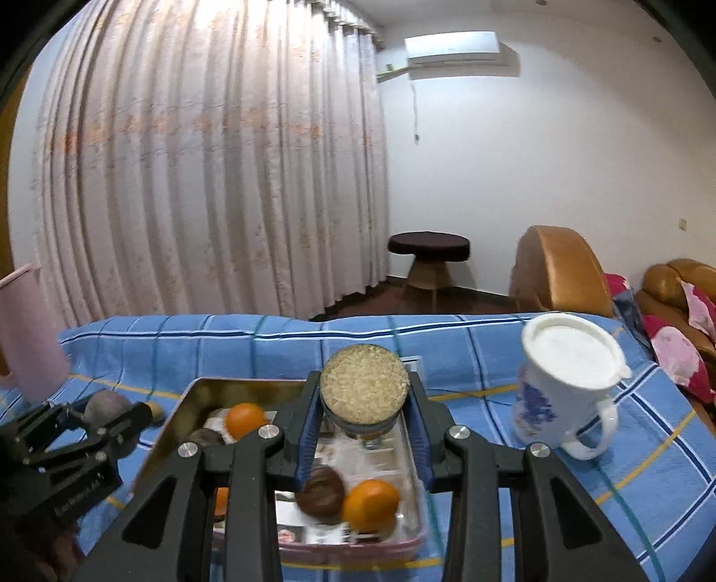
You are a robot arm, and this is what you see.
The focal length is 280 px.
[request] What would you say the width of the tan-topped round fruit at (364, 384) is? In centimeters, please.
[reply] 3.2
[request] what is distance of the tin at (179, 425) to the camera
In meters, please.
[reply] 0.191
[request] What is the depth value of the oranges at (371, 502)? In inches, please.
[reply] 5.5
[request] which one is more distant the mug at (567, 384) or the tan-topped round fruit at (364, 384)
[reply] mug
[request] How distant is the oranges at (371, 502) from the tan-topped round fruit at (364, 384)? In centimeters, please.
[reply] 10.2
